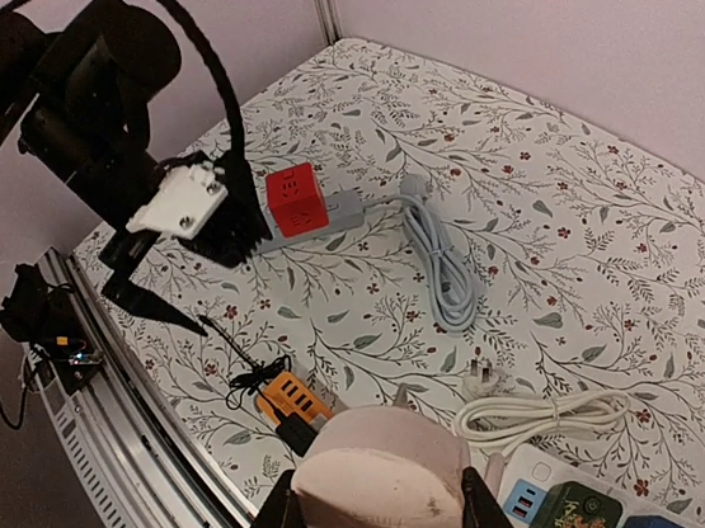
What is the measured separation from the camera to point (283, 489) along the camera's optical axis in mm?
79

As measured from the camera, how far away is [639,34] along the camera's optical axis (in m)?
0.429

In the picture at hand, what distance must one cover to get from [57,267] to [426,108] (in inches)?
27.05

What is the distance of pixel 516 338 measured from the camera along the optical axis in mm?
436

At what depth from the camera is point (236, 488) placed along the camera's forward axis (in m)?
0.401

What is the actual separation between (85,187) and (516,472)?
1.353 feet

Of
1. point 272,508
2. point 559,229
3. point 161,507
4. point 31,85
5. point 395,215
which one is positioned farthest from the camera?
point 395,215

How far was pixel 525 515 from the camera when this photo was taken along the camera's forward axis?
313 millimetres

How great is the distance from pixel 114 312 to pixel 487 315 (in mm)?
501

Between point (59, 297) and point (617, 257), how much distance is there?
81.0 cm

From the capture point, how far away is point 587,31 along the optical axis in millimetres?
486

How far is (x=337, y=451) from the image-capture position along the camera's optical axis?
7.4cm

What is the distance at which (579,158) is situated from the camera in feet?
1.825

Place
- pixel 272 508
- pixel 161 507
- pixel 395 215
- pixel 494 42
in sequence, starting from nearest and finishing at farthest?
pixel 272 508 → pixel 161 507 → pixel 395 215 → pixel 494 42

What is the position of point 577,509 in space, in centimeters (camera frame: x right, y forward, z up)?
(16.7, 25.8, -18.6)

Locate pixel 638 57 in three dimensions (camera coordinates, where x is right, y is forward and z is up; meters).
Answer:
(0.385, 0.453, 0.284)

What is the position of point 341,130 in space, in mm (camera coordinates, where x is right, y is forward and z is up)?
(-19, 673, 215)

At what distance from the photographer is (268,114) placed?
73.7cm

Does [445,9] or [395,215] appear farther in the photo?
[445,9]

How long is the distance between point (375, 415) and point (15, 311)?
1.785 ft

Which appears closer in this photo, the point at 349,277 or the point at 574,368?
the point at 574,368

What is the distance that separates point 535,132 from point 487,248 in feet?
0.768

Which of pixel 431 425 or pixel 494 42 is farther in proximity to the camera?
pixel 494 42
